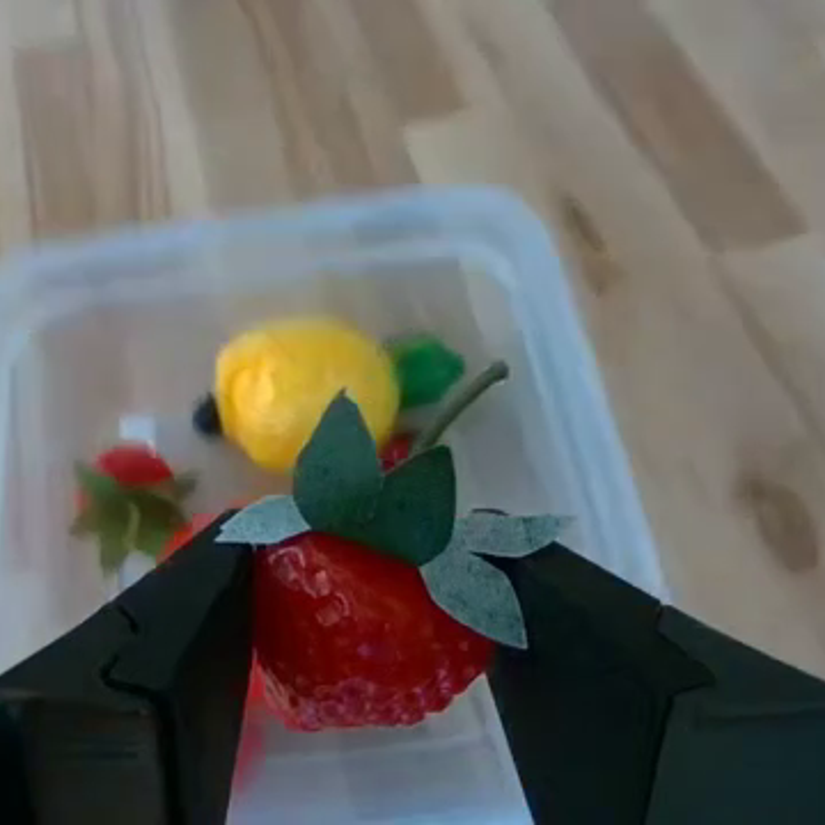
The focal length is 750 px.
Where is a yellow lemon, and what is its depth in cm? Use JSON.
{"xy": [305, 383], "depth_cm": 21.3}
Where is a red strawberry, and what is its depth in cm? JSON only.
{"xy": [360, 638], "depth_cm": 8.9}
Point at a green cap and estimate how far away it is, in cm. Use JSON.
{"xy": [374, 486], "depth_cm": 9.6}
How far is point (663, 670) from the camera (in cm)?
6.2
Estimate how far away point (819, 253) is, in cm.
28.0
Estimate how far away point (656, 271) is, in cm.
28.2
